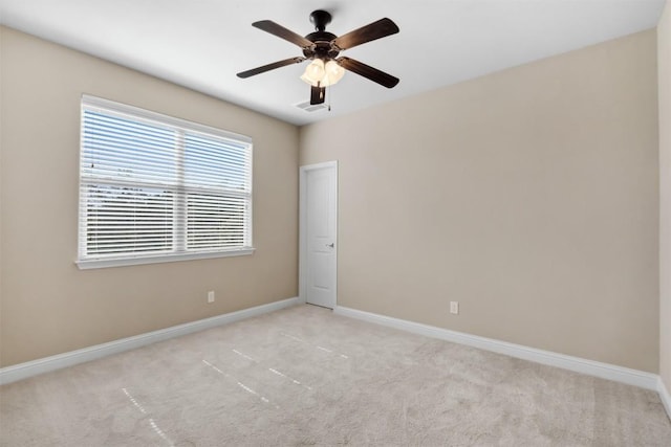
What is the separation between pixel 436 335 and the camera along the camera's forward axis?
3553mm

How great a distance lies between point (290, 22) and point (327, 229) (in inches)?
111

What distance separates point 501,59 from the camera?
2.94m

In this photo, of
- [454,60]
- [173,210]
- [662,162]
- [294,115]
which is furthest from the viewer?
[294,115]

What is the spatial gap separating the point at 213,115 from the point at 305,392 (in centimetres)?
319

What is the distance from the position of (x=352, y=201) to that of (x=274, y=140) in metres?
1.44

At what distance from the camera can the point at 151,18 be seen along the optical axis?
2385 mm

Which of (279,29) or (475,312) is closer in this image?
(279,29)

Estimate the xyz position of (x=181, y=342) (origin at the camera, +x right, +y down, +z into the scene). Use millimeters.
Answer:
(-1584, 1232, 3371)

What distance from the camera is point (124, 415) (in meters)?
2.10

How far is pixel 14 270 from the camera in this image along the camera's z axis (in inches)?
100

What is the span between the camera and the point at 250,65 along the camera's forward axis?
3.09 m

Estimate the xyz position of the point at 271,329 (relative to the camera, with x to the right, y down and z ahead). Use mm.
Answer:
(-753, 1237, 3818)

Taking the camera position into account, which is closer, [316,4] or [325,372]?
[316,4]

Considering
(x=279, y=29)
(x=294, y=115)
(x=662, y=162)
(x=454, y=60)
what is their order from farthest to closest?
1. (x=294, y=115)
2. (x=454, y=60)
3. (x=662, y=162)
4. (x=279, y=29)

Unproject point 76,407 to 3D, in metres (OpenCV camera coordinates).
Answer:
(-1.73, 1.23, 2.18)

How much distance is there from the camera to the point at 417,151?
375cm

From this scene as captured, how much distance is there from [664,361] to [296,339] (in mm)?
3006

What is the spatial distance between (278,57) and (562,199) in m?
2.79

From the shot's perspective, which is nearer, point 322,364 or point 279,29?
point 279,29

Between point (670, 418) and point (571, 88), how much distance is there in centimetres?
250

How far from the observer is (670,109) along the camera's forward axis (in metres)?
2.14

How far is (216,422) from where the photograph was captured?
204 centimetres
